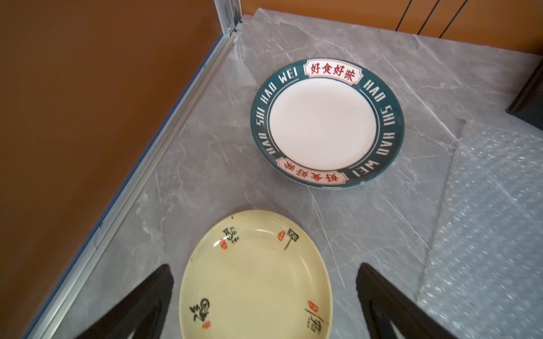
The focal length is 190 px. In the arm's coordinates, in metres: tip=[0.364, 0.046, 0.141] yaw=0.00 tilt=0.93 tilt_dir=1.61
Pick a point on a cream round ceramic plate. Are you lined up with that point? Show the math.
Cream round ceramic plate: at (257, 291)
Spot straight below the gripper: (272, 269)
Gap right in the picture ≈ -0.016 m
Gap up in the picture ≈ -0.019 m
Picture right, in the arm's axes = (cos(yaw), sin(yaw)) = (cos(0.00), sin(0.00)) = (1.000, 0.000)
Picture up, in the arm's axes = (-sin(yaw), cos(yaw)) = (0.000, 1.000)
Move = gap right × picture right + gap up × picture up = -0.016 × (1.000, 0.000) + (-0.019) × (0.000, 1.000) = (-0.016, -0.019) m
Target = tip + move = (0.364, 0.046) + (-0.016, -0.019) = (0.348, 0.027) m
Length of the move = √((-0.016)² + (-0.019)²) = 0.025 m
Lined up (within 0.02 m)? 0.025 ≥ 0.02, so no
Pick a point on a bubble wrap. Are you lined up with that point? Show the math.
Bubble wrap: at (481, 290)
Spot straight below the gripper: (272, 269)
Gap right in the picture ≈ 0.206 m
Gap up in the picture ≈ -0.018 m
Picture right, in the arm's axes = (cos(yaw), sin(yaw)) = (cos(0.00), sin(0.00)) = (1.000, 0.000)
Picture up, in the arm's axes = (-sin(yaw), cos(yaw)) = (0.000, 1.000)
Move = gap right × picture right + gap up × picture up = 0.206 × (1.000, 0.000) + (-0.018) × (0.000, 1.000) = (0.206, -0.018) m
Target = tip + move = (0.364, 0.046) + (0.206, -0.018) = (0.570, 0.028) m
Length of the move = √(0.206² + (-0.018)²) = 0.207 m
Lined up (within 0.02 m)? 0.207 ≥ 0.02, so no
